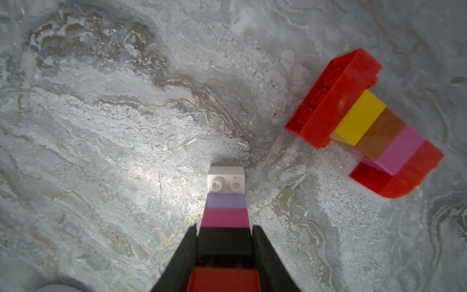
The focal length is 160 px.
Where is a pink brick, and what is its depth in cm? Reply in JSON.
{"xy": [218, 217], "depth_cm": 10.0}
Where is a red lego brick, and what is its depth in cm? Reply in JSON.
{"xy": [349, 76], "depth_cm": 10.5}
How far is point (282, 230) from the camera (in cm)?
16.4
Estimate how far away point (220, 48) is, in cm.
13.0
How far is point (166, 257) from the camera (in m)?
0.172
